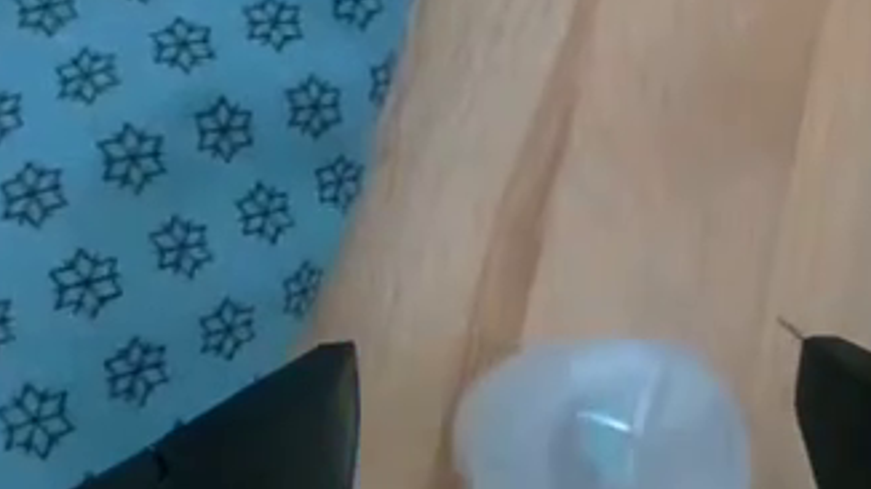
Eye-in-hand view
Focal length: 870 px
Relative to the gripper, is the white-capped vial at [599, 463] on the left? nope
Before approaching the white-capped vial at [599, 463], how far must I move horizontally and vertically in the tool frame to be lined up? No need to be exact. 1 centimetre right, then 5 centimetres down
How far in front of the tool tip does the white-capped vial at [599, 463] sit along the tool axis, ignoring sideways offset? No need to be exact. 4 centimetres
